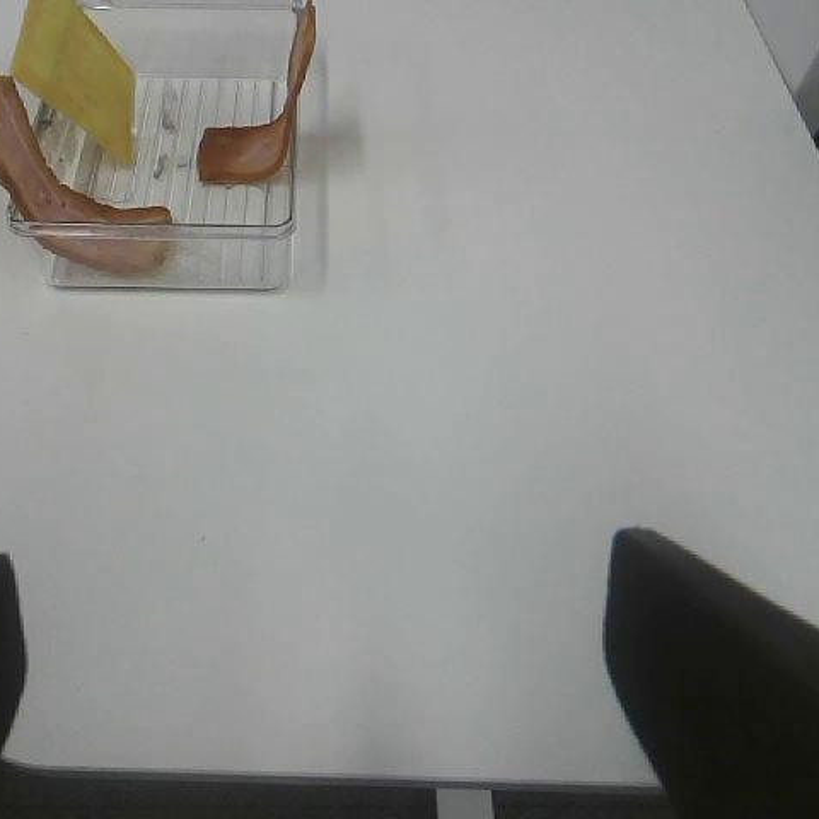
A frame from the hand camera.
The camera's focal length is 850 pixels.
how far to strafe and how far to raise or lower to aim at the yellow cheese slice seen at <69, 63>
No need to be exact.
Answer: About 12 centimetres to the left and 6 centimetres up.
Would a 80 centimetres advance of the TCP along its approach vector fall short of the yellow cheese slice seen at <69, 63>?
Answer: No
